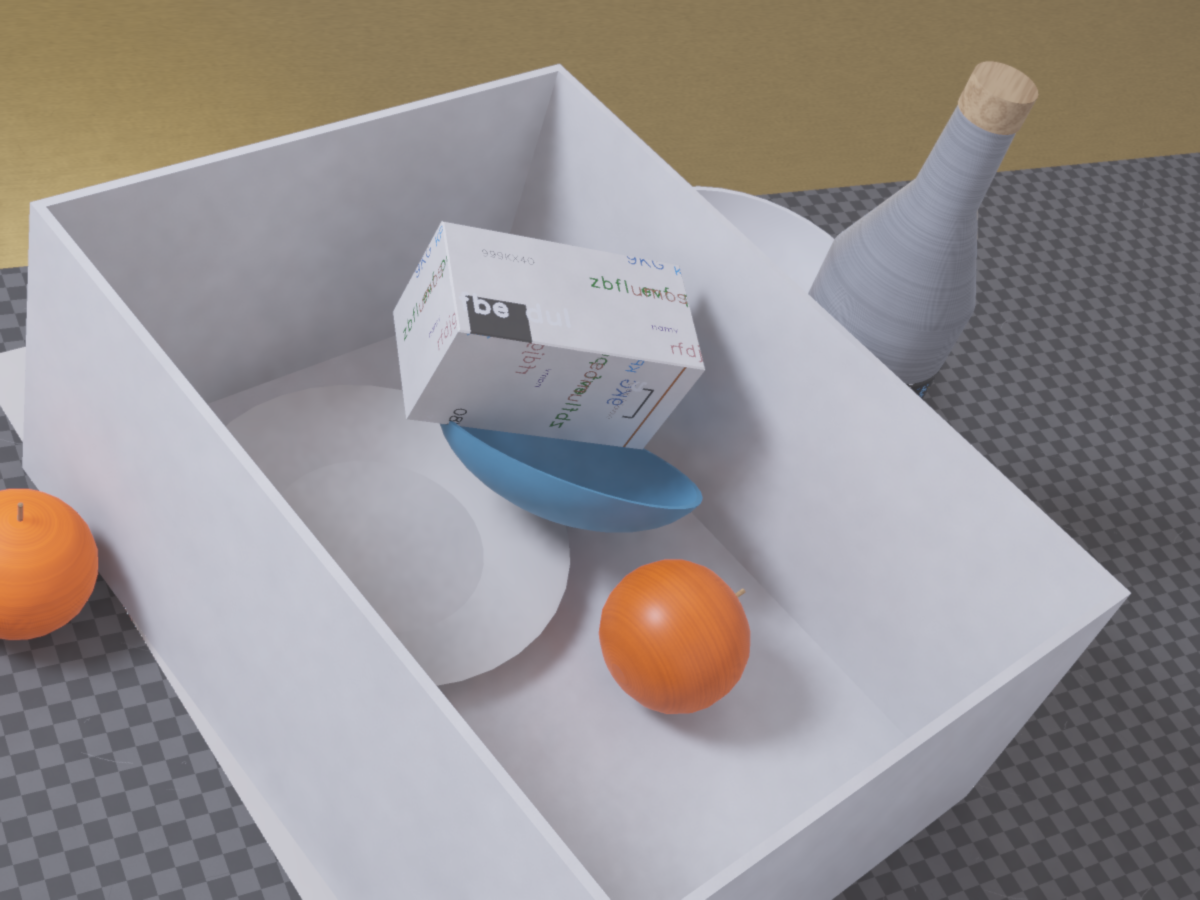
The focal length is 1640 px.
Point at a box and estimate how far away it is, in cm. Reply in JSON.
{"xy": [544, 338], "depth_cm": 75.2}
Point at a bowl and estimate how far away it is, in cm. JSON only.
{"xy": [580, 469], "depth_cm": 88.3}
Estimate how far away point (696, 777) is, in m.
0.791
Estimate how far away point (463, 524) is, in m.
0.854
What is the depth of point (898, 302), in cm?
76.7
